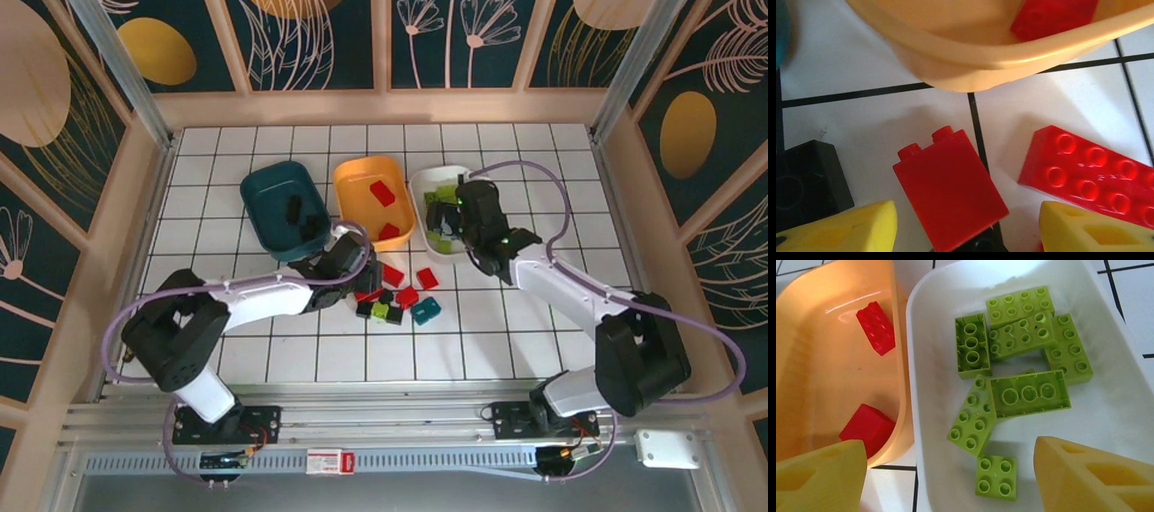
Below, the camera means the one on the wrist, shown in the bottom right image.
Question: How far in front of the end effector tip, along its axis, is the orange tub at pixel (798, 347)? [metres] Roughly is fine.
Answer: The forward offset of the orange tub at pixel (798, 347) from the gripper's fingertips along the approach axis is 0.23 m.

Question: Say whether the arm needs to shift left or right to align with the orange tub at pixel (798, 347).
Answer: Relative to my fingers, the orange tub at pixel (798, 347) is on my left.

